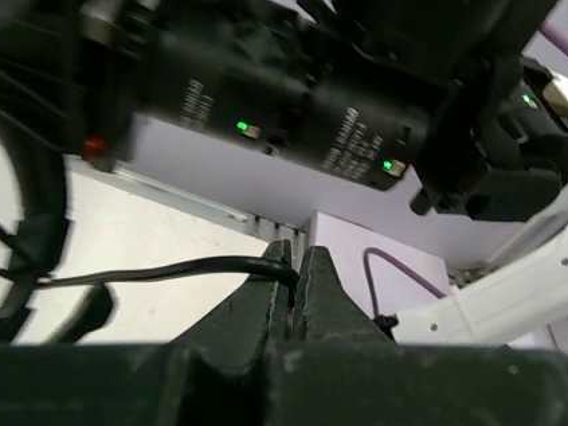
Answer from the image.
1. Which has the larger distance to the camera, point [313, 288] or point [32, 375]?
point [313, 288]
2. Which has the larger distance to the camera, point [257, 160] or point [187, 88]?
point [257, 160]
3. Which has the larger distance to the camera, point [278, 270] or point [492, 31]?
point [492, 31]
